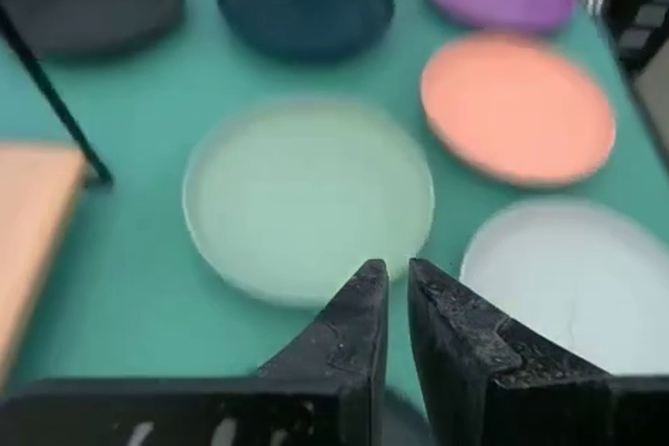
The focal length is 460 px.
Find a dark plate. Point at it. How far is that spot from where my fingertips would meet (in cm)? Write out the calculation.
Where the fingertips would meet: pixel (405, 275), depth ~ 11.0 cm
Dark plate: pixel (304, 0), depth ~ 52.8 cm
Forward = object depth - fingertip depth = 52.8 - 11.0 = 41.8 cm
Right of the fingertips ~ -7.8 cm
Down from the fingertips ~ -24.4 cm
Distance = sqrt(forward**2 + right**2 + down**2) = sqrt(41.8**2 + (-7.8)**2 + (-24.4)**2) = 49.0 cm
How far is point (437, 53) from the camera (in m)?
0.486
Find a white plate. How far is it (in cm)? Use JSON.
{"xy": [565, 264], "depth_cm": 38.2}
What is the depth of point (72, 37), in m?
0.444
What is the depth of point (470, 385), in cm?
6.8
